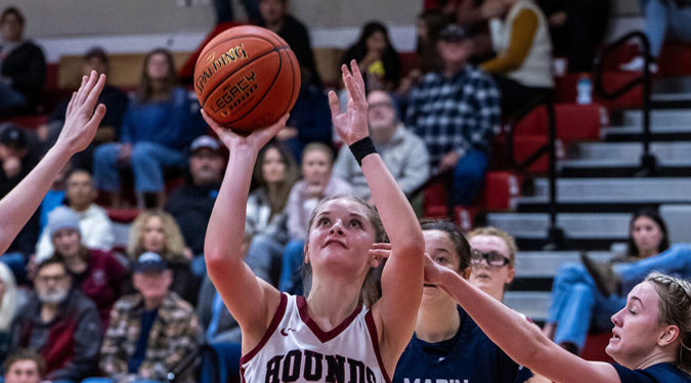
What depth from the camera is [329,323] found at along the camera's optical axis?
5619 mm

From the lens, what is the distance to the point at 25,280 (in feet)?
48.3

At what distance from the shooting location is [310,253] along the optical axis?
5.81 m

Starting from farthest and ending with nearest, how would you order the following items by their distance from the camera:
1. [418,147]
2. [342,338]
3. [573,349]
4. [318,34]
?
[318,34] > [418,147] > [573,349] > [342,338]

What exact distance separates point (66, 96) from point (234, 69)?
13.6 metres

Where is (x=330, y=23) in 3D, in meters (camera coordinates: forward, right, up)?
(19.14, -0.14, 1.58)

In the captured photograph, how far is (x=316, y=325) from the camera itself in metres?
5.58

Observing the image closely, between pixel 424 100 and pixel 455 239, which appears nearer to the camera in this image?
pixel 455 239

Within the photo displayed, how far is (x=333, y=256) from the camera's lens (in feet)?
18.7

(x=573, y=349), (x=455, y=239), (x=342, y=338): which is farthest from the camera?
(x=573, y=349)

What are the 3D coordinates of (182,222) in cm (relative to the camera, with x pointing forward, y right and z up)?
(1468, -118, -23)

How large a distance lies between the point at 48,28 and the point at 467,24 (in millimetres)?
5877

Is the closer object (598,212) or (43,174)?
(43,174)

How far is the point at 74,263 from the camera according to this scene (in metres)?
13.8

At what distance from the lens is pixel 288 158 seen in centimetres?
1390

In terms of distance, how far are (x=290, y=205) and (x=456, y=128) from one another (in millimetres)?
1690

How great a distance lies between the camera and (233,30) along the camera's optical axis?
620 centimetres

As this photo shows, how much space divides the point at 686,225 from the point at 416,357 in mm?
6956

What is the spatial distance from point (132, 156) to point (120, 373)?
4.03 metres

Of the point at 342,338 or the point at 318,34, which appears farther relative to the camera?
the point at 318,34

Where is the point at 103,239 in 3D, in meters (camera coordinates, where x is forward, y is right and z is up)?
(14.76, -1.75, -0.35)

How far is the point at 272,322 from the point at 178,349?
6531 mm

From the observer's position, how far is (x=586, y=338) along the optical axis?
37.4ft
